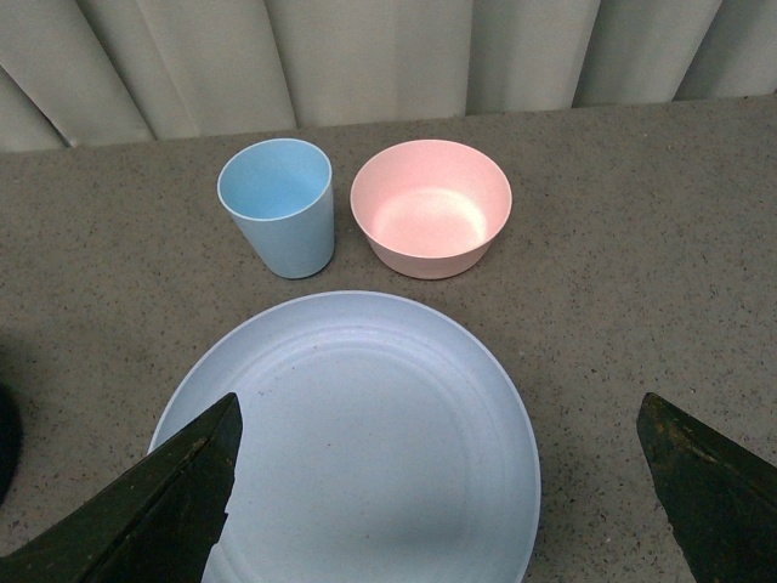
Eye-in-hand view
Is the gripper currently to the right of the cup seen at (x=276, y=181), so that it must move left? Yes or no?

Yes.

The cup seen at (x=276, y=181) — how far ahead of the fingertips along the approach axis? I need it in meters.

0.274 m.

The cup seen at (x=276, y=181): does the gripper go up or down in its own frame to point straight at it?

Down.

